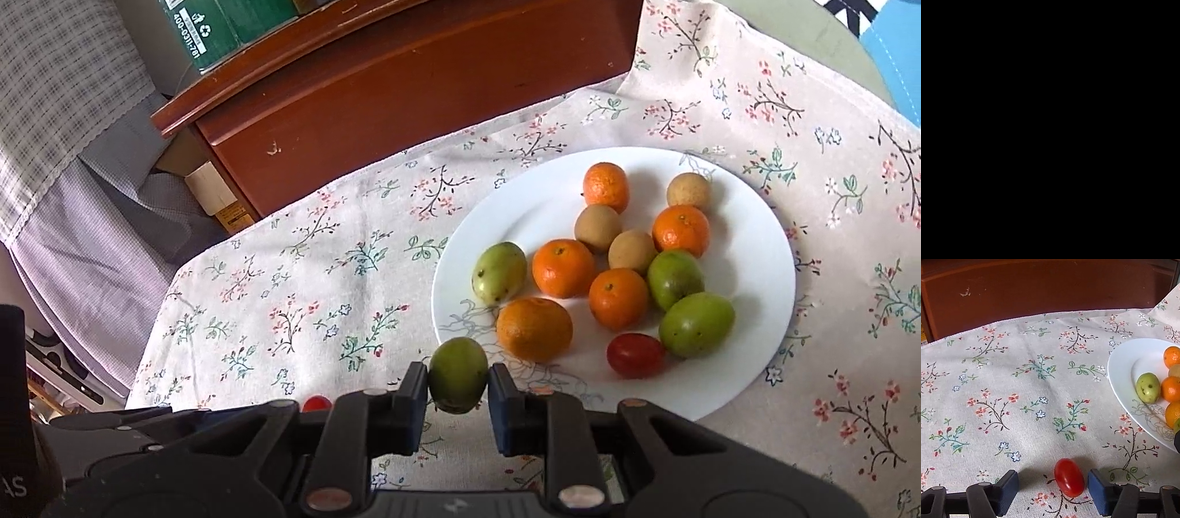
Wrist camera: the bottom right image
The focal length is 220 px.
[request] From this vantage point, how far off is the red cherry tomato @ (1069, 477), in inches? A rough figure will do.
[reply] About 6 in.
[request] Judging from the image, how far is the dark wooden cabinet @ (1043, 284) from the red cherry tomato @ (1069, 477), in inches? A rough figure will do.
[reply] About 11 in.
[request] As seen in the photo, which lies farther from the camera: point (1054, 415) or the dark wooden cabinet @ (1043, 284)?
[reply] The dark wooden cabinet @ (1043, 284).
